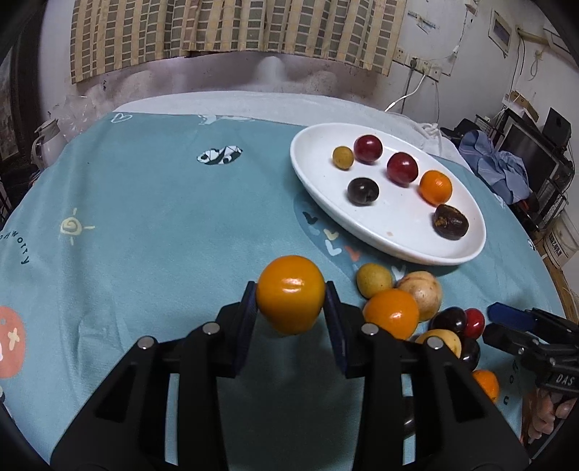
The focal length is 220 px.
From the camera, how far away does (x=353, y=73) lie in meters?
0.804

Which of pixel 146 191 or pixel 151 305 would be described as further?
pixel 146 191

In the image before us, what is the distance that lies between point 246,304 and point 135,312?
0.087 meters

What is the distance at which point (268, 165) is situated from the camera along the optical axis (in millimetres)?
239

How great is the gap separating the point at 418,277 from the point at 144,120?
461 mm

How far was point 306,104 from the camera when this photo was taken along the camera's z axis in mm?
431

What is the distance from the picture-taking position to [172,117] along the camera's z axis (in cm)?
32.2

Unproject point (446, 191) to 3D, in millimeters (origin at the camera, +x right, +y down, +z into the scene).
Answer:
(193, -47, 221)

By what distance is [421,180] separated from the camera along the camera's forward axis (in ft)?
0.786

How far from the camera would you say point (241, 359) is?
0.243 feet

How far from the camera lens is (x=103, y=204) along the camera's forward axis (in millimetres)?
167

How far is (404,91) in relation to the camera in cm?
86.0

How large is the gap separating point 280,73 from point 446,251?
939 mm

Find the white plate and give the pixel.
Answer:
(398, 239)

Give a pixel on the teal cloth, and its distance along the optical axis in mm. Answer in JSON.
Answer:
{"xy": [145, 203], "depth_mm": 179}

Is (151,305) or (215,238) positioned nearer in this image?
(151,305)

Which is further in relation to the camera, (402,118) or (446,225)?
(402,118)

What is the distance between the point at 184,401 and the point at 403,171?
28.4 centimetres

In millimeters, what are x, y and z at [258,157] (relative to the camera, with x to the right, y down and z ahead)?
(-35, -83, 246)
